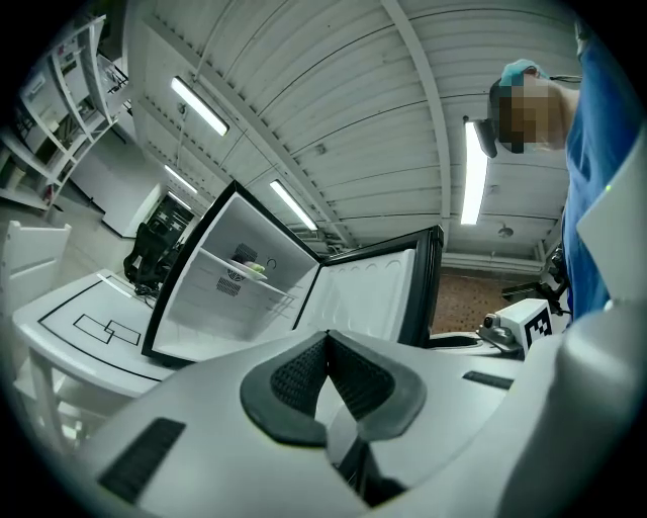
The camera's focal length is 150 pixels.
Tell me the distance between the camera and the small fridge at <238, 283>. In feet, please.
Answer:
1.8
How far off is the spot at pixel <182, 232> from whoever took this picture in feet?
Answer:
14.6
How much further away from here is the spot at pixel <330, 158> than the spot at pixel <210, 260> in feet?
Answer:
4.7
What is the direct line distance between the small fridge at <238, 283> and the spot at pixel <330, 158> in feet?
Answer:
6.6
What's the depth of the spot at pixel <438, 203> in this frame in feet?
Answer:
5.8
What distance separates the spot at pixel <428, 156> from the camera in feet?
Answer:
4.3
